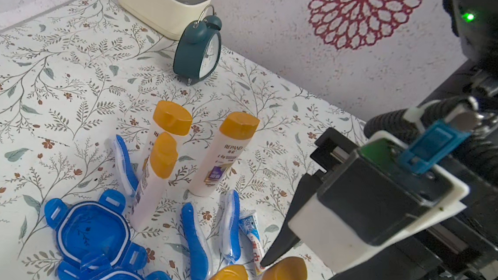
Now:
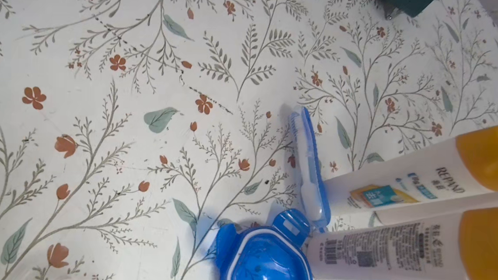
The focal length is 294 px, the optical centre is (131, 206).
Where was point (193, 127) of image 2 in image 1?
[40, 156]
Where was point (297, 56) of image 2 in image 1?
[118, 112]
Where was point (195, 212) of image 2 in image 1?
[39, 201]
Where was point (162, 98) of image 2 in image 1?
[18, 144]
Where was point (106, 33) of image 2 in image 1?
out of view
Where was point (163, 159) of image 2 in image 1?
[17, 174]
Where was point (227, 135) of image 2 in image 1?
[65, 158]
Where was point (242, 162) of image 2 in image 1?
[76, 171]
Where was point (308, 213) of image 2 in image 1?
[125, 192]
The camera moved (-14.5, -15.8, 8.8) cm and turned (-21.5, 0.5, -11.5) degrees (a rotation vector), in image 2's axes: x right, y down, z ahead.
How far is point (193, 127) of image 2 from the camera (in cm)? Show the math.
Same point in image 1: (40, 156)
Lens distortion: small
With the camera's turn undone = (40, 156) rotated by (21.5, -0.5, 11.5) degrees = (48, 7)
Shift in x = 48 − 193 = -145 px
Pixels from centre = 48 − 131 = -83 px
Depth = (focal length × move right − pixels from centre × move ahead) ÷ shift = (294 × (-14.5) − (-83) × 8.8) ÷ (-145) = (-4263 − (-730.4)) ÷ (-145) = -3532.6 ÷ (-145) = 24.4 cm
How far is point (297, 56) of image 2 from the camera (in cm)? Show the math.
Same point in image 1: (118, 112)
Lens distortion: small, but non-square pixels can throw off triangulation
Depth ≈ 29.2 cm
